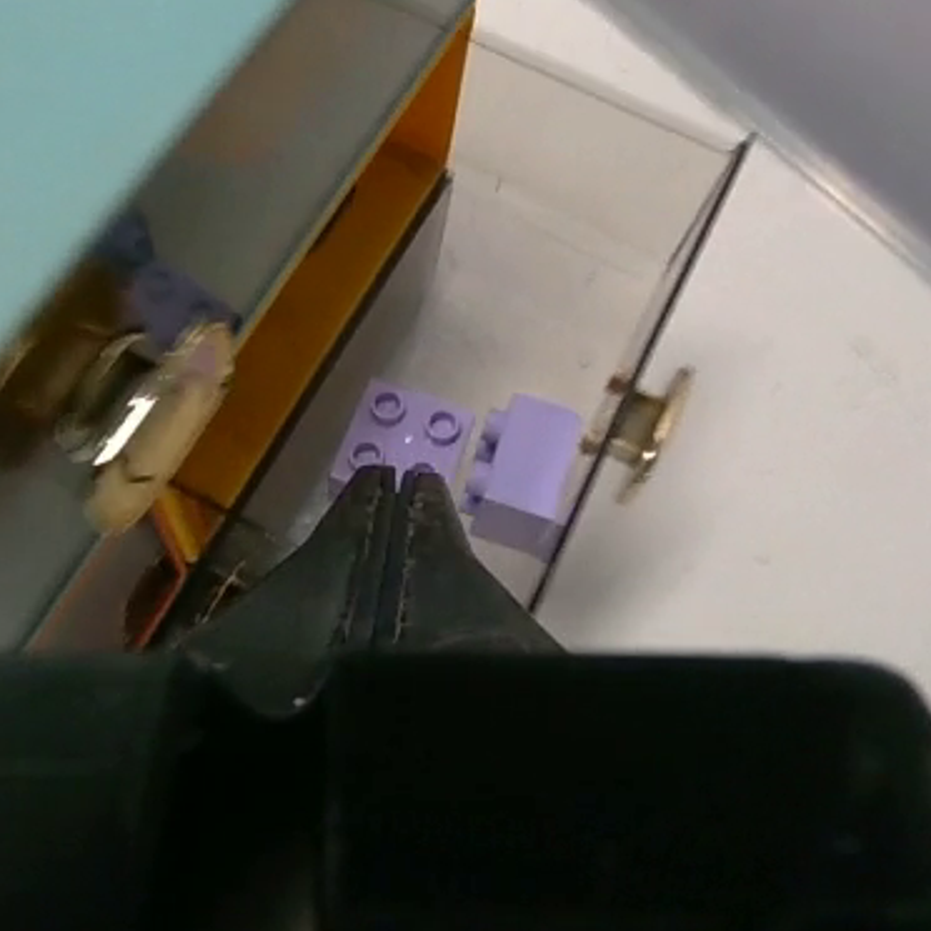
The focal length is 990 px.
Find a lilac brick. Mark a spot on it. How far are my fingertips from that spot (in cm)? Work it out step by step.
Where the fingertips would meet: at (401, 493), depth: about 14.9 cm
Lilac brick: at (401, 429), depth: about 27.1 cm
Forward = object depth - fingertip depth = 27.1 - 14.9 = 12.2 cm
Right of the fingertips: about -0.4 cm
Down from the fingertips: about -0.4 cm
Distance = sqrt(forward^2 + right^2 + down^2) = sqrt(12.2^2 + (-0.4)^2 + (-0.4)^2) = 12.2 cm
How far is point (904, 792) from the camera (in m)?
0.03
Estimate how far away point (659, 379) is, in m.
0.41
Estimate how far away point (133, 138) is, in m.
0.15
